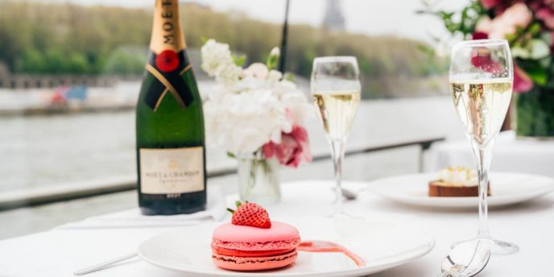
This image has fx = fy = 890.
**Depth of the champagne flute at (482, 110) from the viewer? (Unit: mm)**
971

**Depth of the pink macaron at (254, 246) from the viewer? (Unit: mm)**
848

**Depth of the floral arrangement at (254, 107) from the viewer? (Unit: mm)**
1188

